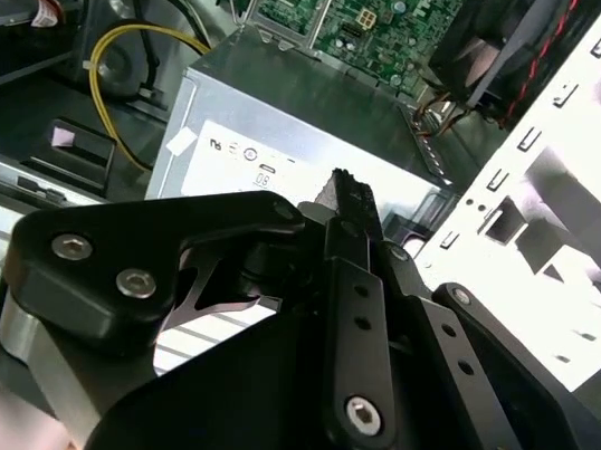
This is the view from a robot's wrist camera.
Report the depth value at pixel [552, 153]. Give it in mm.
It's about 362mm away.
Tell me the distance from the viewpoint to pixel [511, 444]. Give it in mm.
About 67mm from the camera.
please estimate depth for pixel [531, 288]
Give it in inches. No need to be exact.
It's roughly 18in from the lens.
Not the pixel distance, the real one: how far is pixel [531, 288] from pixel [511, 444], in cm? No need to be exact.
Estimated: 43cm.
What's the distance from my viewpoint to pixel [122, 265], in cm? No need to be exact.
It's 8cm away.
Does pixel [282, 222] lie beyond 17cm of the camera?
Nope
